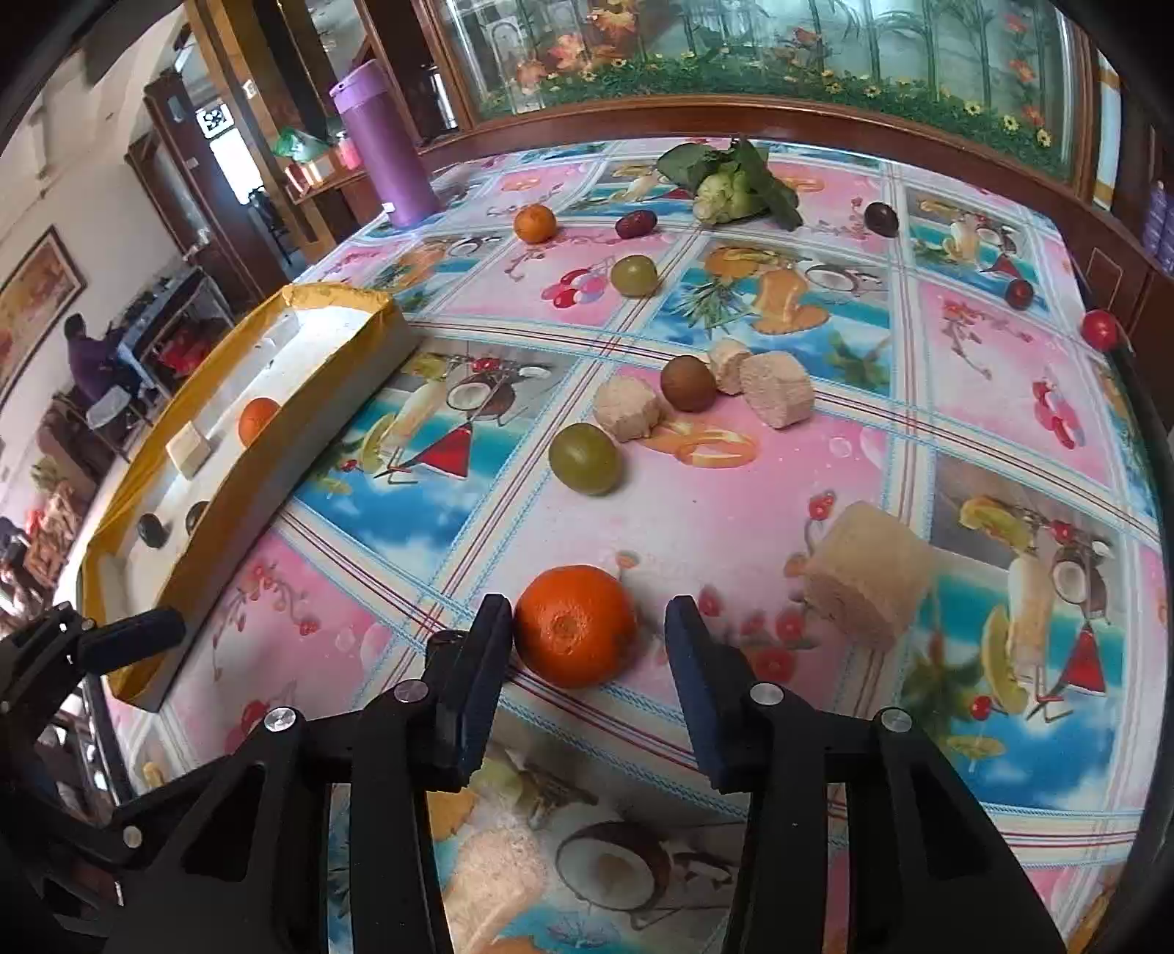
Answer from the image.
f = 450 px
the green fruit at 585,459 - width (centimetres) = 2.7
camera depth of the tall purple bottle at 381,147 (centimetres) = 35.3
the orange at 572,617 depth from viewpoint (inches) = 4.3
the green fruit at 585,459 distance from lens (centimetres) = 15.5
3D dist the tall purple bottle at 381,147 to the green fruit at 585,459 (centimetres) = 47.4
